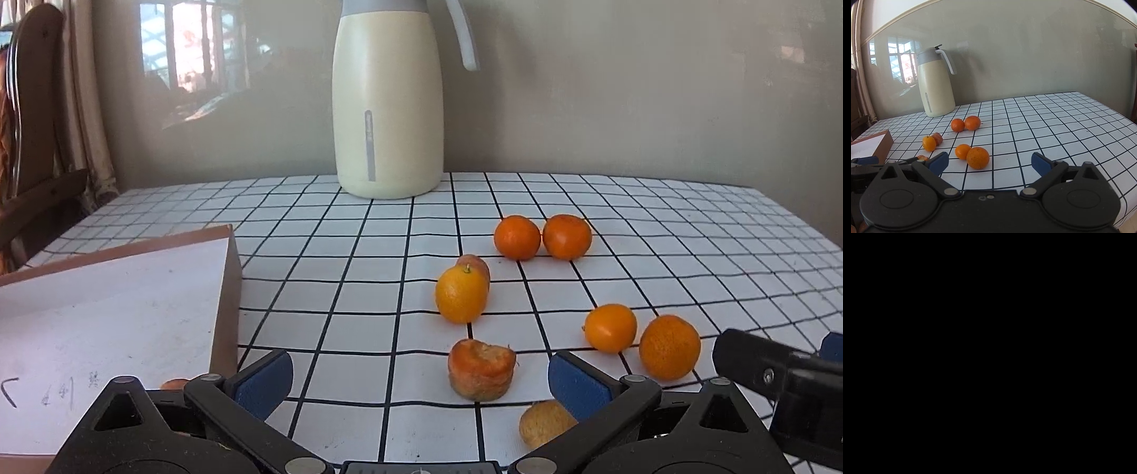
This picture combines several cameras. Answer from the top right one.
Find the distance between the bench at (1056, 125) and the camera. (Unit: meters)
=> 0.317 meters
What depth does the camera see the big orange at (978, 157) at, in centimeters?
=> 21.4 centimeters
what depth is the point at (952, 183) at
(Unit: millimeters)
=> 201 millimeters
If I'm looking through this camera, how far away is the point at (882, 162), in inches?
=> 9.8 inches
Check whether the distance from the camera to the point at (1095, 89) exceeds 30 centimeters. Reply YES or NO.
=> YES
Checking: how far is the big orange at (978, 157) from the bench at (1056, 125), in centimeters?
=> 22.2 centimeters
